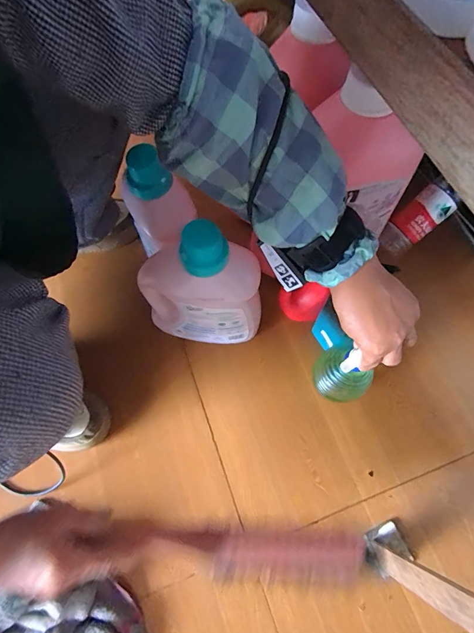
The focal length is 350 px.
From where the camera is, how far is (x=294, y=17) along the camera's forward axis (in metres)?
0.438

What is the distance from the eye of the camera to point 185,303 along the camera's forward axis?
47.0 cm

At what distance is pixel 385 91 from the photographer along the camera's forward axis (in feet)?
0.642

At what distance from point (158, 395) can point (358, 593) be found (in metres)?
0.403

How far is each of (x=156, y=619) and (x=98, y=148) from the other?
0.595 m

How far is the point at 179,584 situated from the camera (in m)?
0.493

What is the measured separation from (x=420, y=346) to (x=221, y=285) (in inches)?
15.07

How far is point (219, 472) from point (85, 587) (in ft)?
0.717

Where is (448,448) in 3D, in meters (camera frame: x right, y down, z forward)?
(0.329, 0.205, 0.551)

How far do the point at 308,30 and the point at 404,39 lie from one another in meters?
0.333

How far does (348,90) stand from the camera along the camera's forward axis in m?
0.391

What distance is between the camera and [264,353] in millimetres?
603

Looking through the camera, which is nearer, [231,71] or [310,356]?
[231,71]

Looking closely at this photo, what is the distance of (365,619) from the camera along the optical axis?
0.466 m

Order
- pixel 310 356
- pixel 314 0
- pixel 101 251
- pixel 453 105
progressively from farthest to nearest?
pixel 101 251
pixel 310 356
pixel 314 0
pixel 453 105

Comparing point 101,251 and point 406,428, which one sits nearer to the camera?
point 406,428

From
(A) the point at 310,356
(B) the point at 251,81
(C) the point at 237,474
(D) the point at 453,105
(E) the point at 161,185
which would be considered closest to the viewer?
(D) the point at 453,105

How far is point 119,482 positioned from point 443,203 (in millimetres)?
685

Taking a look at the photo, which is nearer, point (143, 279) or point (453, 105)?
point (453, 105)

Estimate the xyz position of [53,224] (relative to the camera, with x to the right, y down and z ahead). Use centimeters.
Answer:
(-19.3, -9.7, 37.3)

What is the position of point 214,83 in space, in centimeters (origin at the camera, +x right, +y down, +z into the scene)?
(-1.6, -16.4, 25.1)

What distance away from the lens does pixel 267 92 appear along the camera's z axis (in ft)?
0.885

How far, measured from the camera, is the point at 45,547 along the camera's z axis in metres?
0.325
